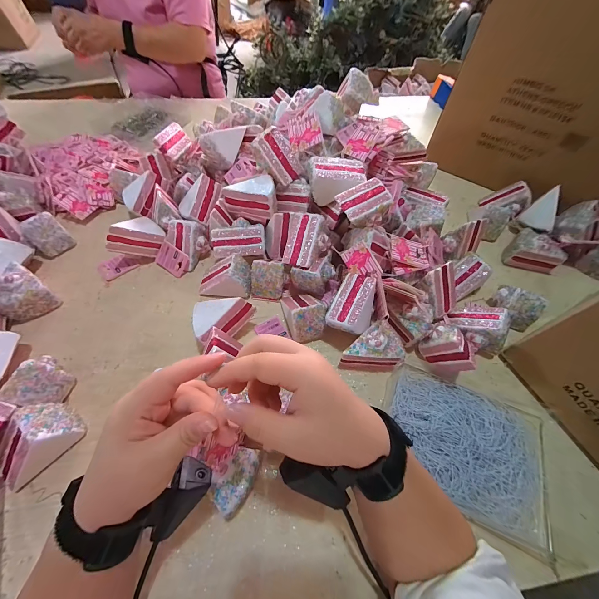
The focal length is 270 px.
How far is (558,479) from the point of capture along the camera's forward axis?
0.363m

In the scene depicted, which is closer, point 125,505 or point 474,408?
point 125,505

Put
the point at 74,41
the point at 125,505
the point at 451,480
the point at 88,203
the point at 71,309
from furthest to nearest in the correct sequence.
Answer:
the point at 74,41 → the point at 88,203 → the point at 71,309 → the point at 451,480 → the point at 125,505

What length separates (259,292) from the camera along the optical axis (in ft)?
1.529

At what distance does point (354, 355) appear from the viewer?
0.389 m

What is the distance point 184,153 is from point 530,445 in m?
0.790

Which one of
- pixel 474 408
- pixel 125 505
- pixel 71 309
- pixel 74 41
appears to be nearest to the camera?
pixel 125 505

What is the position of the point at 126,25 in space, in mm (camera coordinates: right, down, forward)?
(-458, -726, 725)

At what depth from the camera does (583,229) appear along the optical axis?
1.776 feet

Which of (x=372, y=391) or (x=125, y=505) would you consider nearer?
(x=125, y=505)

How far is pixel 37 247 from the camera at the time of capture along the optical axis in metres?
0.484

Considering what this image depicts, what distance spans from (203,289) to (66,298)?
23.1 cm

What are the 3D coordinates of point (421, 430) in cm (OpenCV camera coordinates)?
(16.4, 17.5, 36.6)

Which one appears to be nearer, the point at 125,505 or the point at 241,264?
the point at 125,505

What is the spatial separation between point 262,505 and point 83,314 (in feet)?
1.340

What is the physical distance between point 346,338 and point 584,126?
0.643 meters

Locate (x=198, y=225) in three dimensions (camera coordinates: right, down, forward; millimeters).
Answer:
(-185, -136, 501)

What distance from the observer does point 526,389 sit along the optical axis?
1.408ft

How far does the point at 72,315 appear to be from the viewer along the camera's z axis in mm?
454

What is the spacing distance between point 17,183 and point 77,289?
0.931 feet

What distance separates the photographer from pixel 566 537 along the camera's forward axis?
13.28 inches

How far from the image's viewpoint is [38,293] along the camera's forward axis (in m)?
0.420

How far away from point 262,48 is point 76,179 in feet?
7.534
